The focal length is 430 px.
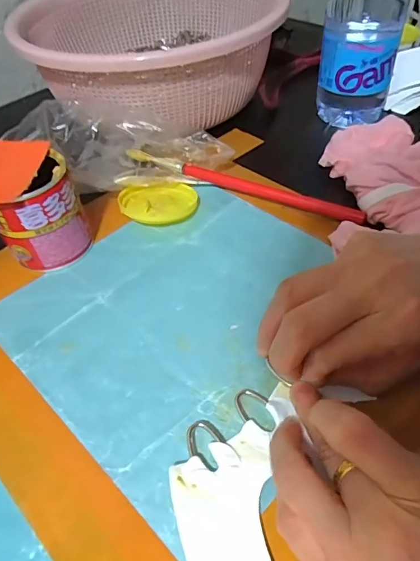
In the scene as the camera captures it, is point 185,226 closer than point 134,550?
No

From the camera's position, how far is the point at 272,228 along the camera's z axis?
34.8 cm

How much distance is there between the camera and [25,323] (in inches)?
12.00

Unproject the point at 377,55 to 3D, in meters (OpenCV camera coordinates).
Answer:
(0.153, -0.204, 0.396)

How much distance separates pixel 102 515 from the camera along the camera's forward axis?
211 millimetres

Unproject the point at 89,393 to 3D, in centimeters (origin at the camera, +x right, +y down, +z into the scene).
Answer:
(-7.4, 6.9, 26.1)

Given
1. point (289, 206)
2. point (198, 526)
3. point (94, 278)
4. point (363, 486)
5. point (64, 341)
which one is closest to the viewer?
point (363, 486)

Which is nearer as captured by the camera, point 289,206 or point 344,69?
point 289,206

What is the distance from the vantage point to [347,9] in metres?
0.43

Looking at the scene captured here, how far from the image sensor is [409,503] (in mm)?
159

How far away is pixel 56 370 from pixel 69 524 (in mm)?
96

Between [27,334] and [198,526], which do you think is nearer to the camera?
[198,526]

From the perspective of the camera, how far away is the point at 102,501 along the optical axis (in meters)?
0.22

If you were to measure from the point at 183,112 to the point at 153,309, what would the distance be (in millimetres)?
215

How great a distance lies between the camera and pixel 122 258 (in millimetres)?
344

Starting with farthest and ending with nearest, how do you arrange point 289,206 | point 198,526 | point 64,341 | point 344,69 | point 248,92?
1. point 248,92
2. point 344,69
3. point 289,206
4. point 64,341
5. point 198,526

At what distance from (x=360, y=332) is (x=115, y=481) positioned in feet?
0.49

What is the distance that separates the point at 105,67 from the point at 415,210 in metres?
0.27

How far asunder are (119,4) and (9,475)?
0.56m

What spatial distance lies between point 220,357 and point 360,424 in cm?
11.5

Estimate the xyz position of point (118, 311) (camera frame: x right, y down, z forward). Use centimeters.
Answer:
(-6.5, 2.2, 30.5)

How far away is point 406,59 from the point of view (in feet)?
1.49

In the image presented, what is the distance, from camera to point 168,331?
0.948ft
